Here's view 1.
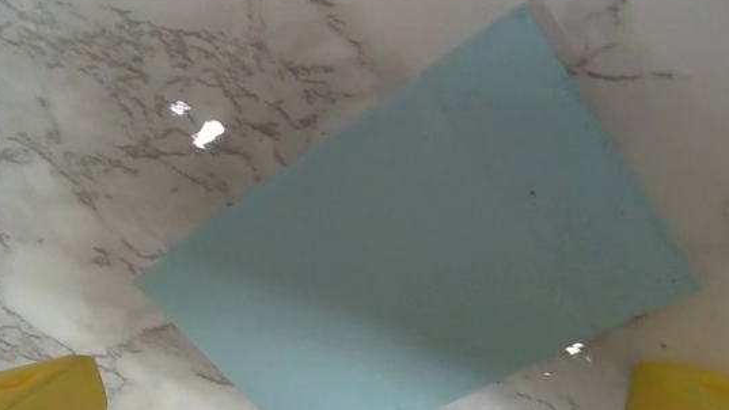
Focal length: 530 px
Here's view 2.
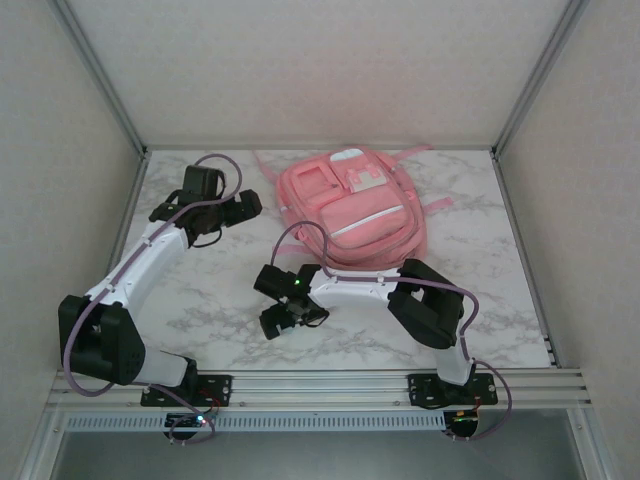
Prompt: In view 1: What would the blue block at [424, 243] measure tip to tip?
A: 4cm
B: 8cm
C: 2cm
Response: B: 8cm

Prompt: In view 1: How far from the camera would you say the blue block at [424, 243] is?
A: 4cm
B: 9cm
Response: B: 9cm

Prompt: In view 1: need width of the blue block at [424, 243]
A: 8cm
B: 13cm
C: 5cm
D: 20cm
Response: C: 5cm

